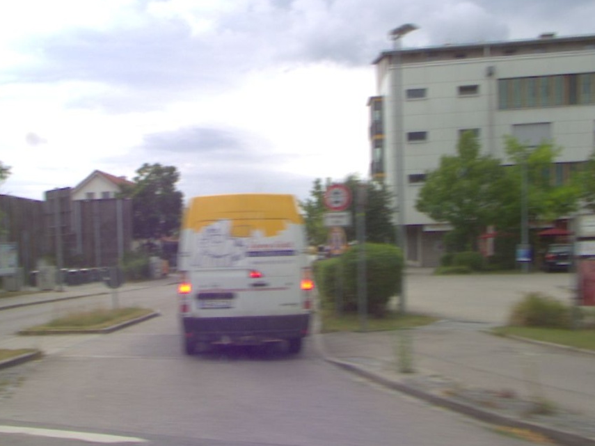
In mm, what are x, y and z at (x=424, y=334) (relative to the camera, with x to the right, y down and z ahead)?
(2213, 1910, 12409)

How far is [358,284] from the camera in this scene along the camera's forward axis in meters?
14.7

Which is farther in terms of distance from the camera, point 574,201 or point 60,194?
point 574,201

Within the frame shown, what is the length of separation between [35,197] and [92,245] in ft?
15.8

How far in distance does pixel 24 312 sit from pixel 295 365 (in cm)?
1236

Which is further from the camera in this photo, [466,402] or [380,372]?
[380,372]

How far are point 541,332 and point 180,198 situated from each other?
38.0 m

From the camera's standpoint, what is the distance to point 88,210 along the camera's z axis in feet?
148

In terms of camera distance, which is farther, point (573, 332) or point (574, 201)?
point (574, 201)

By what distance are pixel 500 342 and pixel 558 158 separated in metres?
41.0

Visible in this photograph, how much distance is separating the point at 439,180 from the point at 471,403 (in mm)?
33216

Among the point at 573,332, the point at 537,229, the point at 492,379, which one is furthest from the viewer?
the point at 537,229

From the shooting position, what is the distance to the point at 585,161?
48.9 metres

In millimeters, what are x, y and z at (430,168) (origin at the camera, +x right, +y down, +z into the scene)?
(8919, -3545, 49173)

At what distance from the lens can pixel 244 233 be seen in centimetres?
1012

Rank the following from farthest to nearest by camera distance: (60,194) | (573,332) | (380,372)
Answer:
(60,194) > (573,332) > (380,372)

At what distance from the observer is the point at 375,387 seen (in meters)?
8.03

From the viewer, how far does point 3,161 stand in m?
26.1

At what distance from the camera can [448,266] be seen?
41368mm

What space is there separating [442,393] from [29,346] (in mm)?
6774

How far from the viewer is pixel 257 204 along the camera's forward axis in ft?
33.5

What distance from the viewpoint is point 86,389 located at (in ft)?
24.9

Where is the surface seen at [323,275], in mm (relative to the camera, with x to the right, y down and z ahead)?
(584, 1181, 16151)
